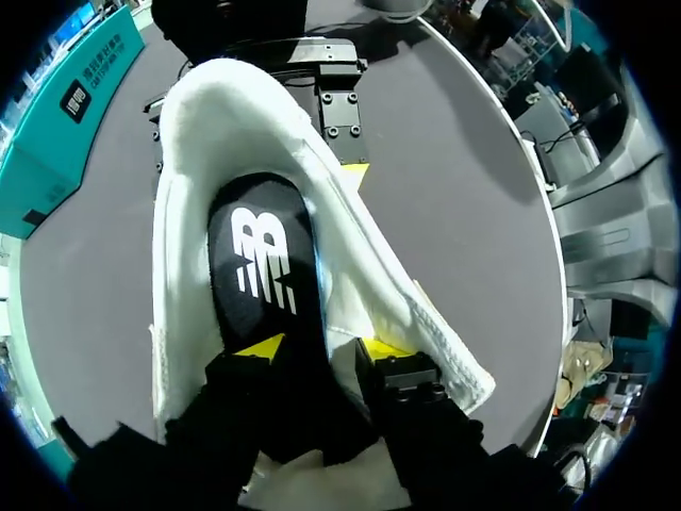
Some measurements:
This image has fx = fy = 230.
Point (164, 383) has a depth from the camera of 5 cm.
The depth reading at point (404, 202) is 17 cm.
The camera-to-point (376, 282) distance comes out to 9 cm.
